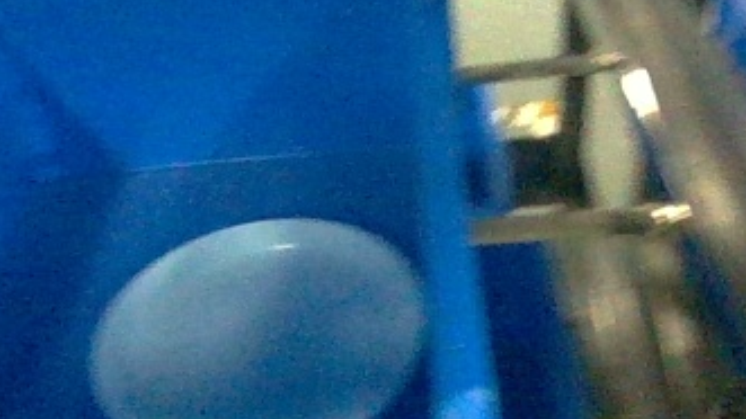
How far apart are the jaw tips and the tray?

About 43.1cm straight-line.

